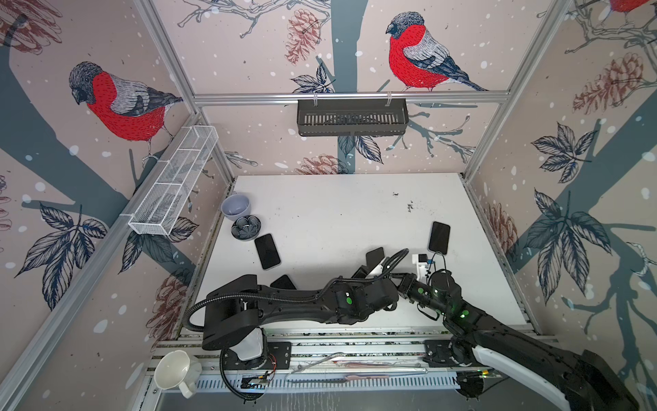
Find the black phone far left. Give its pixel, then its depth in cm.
(269, 257), 95.8 cm
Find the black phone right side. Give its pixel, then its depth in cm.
(439, 239), 98.8 cm
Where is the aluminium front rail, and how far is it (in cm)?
(390, 361), 73.7 cm
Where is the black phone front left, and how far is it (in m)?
(283, 281), 0.894 m
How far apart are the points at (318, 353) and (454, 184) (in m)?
0.949
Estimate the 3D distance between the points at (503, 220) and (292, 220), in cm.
87.4
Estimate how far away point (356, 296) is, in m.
0.595
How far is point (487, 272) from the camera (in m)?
0.926
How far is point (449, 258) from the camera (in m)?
0.972
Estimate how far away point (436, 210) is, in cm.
111.6
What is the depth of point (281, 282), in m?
0.888
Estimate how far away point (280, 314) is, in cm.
46.0
